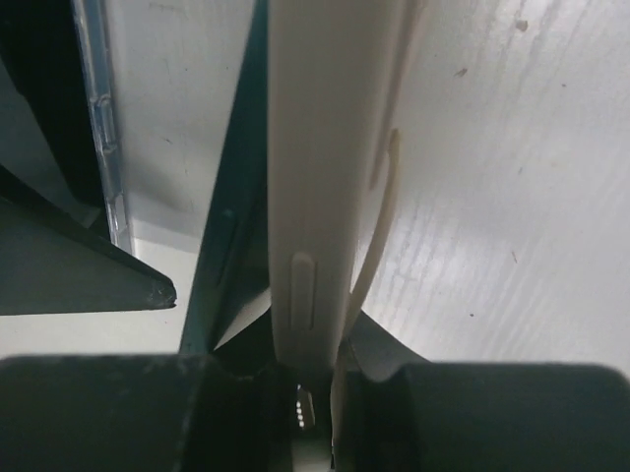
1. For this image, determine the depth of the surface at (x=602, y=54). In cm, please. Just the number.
9.2
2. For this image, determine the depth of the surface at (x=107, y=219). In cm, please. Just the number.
16.0
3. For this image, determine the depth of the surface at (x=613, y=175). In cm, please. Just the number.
11.1
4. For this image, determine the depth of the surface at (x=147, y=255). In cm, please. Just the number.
17.8
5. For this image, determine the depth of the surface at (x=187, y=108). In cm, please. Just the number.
12.4
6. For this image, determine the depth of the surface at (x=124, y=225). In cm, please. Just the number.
16.5
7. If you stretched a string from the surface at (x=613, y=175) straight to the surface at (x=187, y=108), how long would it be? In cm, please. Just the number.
13.1
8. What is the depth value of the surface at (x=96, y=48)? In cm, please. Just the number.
11.3
